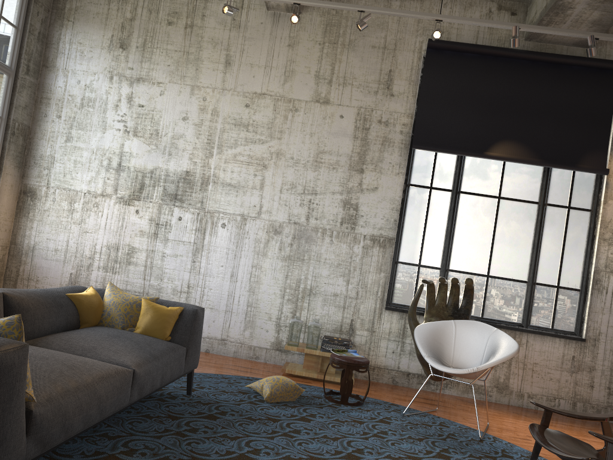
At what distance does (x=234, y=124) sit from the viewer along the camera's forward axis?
7132mm

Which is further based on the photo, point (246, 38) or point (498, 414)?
point (246, 38)

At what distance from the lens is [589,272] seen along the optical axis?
677cm

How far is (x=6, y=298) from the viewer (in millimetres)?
3560

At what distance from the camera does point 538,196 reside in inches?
271

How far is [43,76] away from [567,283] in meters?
7.58

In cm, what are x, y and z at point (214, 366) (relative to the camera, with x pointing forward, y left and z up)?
(624, 109, -140)

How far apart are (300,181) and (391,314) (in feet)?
6.88

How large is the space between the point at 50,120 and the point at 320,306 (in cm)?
452

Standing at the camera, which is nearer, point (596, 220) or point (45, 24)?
point (596, 220)

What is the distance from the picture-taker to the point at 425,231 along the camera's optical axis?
698 centimetres

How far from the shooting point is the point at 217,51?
23.6 ft

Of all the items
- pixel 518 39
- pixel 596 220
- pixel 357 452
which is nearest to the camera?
pixel 357 452

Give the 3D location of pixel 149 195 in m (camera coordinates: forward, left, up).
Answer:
(7.18, 2.13, 0.70)

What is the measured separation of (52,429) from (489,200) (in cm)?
588

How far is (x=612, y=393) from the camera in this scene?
6.61 metres

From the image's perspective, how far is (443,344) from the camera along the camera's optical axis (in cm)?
562

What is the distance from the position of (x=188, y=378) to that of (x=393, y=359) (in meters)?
2.98

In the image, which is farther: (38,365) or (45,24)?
(45,24)

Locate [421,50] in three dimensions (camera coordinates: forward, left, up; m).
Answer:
(6.99, -1.52, 2.59)

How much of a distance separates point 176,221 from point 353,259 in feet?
7.95

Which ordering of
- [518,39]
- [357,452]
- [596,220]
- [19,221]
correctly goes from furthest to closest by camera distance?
[19,221] → [596,220] → [518,39] → [357,452]

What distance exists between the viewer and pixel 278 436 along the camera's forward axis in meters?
4.07
